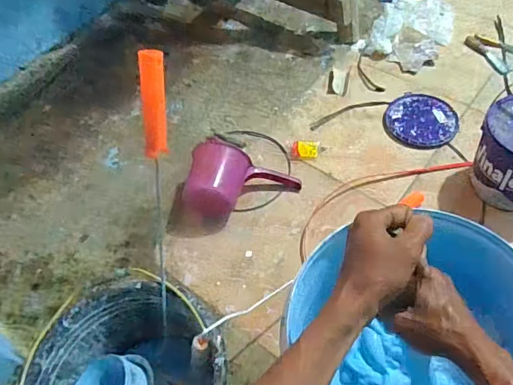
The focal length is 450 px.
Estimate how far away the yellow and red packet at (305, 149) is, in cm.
113.3
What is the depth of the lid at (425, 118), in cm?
118.5
